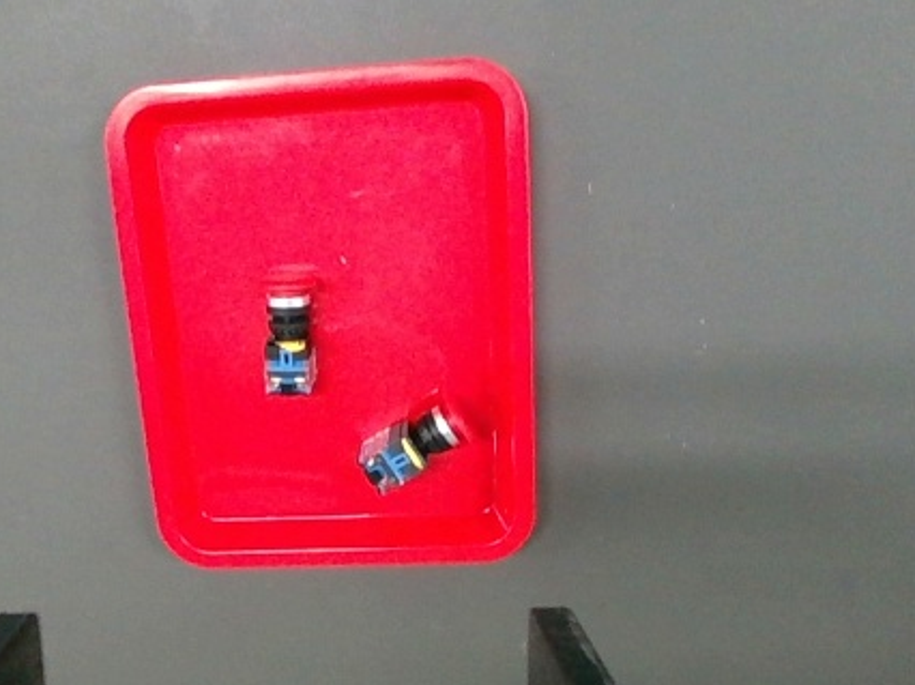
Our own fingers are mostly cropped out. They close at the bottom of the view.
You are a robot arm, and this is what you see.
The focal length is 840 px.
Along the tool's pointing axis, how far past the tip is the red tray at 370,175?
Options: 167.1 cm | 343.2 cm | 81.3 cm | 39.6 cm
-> 39.6 cm
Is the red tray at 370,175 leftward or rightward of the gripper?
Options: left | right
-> right
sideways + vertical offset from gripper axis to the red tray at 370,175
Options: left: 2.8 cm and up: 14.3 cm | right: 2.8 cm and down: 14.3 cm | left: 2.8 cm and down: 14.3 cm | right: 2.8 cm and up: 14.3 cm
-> right: 2.8 cm and up: 14.3 cm
